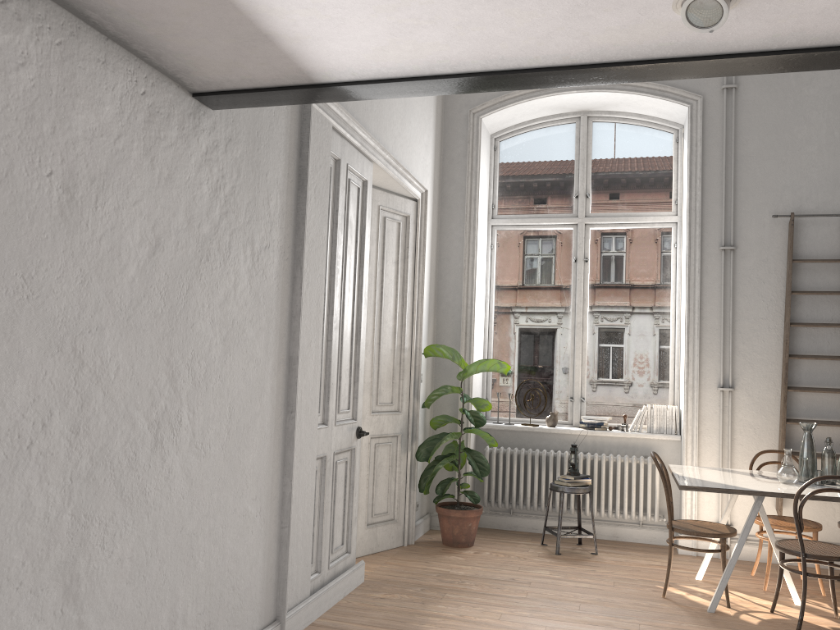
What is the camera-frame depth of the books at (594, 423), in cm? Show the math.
Edge pixels: (579, 423), (606, 424)
Actual size across the line of sight ≈ 24.4 cm
Apparent size = √((606 - 579)² + (424 - 423)²) = 27 px
Focal length ≈ 730 px
Distance = focal length · actual size / apparent size = 730 · 24.4 / 27 = 659.7 cm
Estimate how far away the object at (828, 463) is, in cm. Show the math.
Edge pixels: (829, 437), (828, 483)
Actual size across the line of sight ≈ 30.4 cm
Apparent size = √((829 - 828)² + (483 - 437)²) = 46 px
Distance = focal length · actual size / apparent size = 730 · 30.4 / 46 = 482.4 cm
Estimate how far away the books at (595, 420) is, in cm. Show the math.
Edge pixels: (581, 419), (608, 420)
Actual size across the line of sight ≈ 24.1 cm
Apparent size = √((608 - 581)² + (420 - 419)²) = 27 px
Distance = focal length · actual size / apparent size = 730 · 24.1 / 27 = 651.6 cm
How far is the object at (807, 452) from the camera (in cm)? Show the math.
Edge pixels: (808, 421), (807, 480)
Actual size across the line of sight ≈ 39.5 cm
Apparent size = √((808 - 807)² + (480 - 421)²) = 59 px
Distance = focal length · actual size / apparent size = 730 · 39.5 / 59 = 488.7 cm
